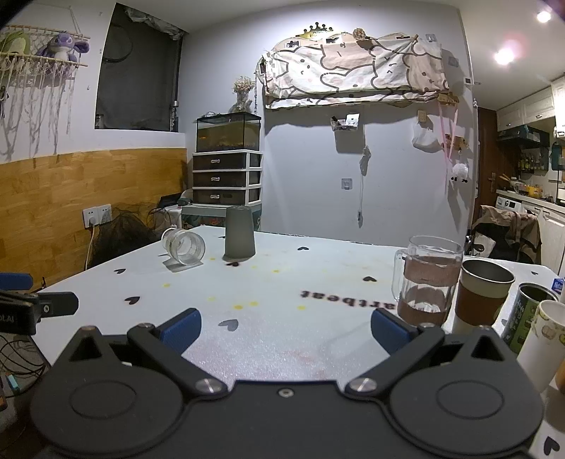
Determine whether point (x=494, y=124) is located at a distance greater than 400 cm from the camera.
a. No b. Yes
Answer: a. No
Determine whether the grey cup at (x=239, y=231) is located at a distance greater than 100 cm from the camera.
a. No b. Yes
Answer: a. No
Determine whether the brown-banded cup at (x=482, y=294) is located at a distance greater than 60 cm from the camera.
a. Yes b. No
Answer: b. No
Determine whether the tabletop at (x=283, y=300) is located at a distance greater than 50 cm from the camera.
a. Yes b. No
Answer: b. No
